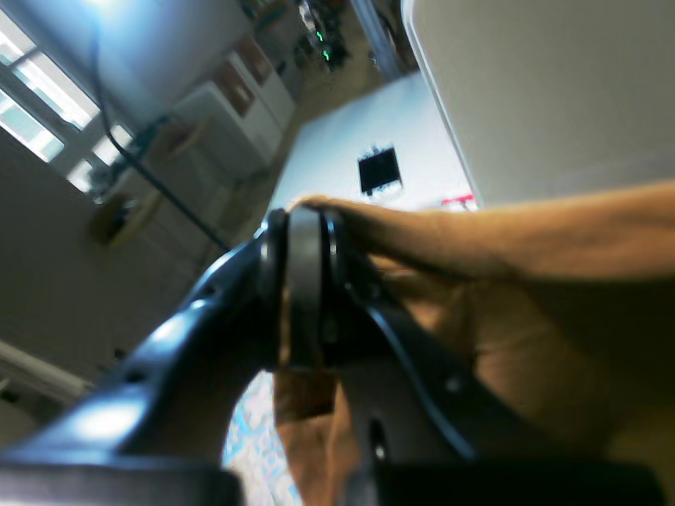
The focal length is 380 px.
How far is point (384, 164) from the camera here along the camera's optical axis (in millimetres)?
1139

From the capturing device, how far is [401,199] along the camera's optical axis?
97.5 centimetres

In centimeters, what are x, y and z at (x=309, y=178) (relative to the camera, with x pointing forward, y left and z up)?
(135.9, 10.5, 26.6)

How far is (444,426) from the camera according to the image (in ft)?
0.19

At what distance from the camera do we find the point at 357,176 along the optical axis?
117.6 cm

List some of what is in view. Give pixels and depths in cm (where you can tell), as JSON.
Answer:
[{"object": "patterned table", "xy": [256, 450], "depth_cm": 66.5}, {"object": "tan-brown t-shirt", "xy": [548, 238]}]

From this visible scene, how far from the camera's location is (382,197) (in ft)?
3.38

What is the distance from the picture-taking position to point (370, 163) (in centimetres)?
118.8

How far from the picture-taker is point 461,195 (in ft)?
2.84

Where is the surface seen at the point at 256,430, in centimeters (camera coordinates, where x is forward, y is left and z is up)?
(69.9, 15.3, -33.3)

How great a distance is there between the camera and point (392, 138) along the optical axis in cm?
122.3
